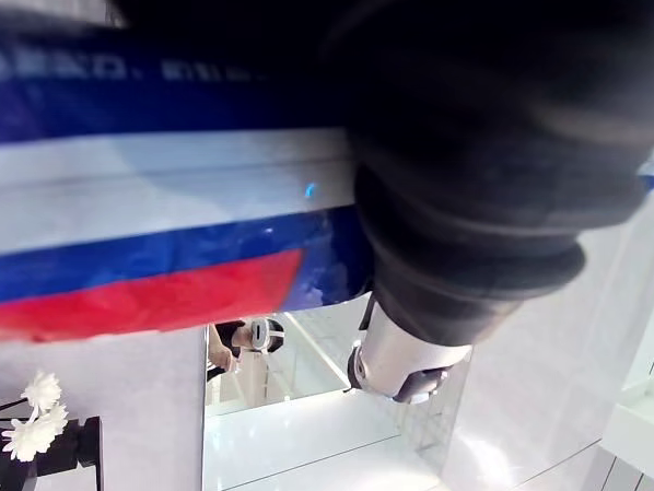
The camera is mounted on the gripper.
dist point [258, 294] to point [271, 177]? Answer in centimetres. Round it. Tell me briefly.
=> Roughly 2 cm in a straight line.
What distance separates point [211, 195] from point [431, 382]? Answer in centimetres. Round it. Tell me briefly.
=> Roughly 10 cm.
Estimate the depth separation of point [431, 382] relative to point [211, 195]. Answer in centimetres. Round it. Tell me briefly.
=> I'd say 6 cm.
